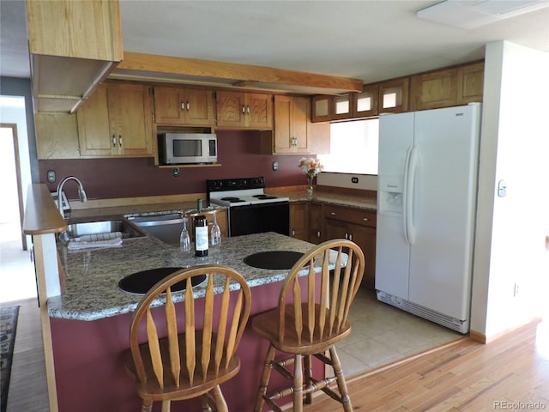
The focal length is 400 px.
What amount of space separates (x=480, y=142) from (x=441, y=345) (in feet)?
5.02

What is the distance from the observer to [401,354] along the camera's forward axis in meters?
2.85

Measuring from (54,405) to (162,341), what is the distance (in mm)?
475

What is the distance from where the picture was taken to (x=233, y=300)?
2.00m

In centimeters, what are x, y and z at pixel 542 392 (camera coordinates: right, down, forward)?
(159, 111, 237)

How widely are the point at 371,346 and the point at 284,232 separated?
1837 millimetres

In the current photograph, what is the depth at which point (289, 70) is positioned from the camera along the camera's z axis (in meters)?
3.64

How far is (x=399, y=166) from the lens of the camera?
3.43m

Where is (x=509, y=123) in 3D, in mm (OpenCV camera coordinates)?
(1694, -596, 2863)

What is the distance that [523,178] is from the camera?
3.09 metres

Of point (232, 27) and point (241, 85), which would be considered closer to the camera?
point (232, 27)

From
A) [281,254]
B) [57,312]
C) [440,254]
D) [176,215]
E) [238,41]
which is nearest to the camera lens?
[57,312]

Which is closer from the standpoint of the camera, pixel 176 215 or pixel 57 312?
pixel 57 312

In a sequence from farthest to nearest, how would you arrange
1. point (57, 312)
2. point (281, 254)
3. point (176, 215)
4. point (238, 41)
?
1. point (176, 215)
2. point (238, 41)
3. point (281, 254)
4. point (57, 312)

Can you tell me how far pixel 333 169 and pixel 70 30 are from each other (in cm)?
423

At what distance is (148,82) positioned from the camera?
3.87m

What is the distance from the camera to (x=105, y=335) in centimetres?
169

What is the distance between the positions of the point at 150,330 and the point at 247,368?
2.94 ft

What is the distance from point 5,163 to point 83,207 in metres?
5.38

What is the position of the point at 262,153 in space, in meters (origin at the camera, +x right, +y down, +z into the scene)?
(-0.15, -0.65, 4.91)

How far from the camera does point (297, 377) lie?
5.96ft

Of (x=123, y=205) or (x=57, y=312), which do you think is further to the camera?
(x=123, y=205)

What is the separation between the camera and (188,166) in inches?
162
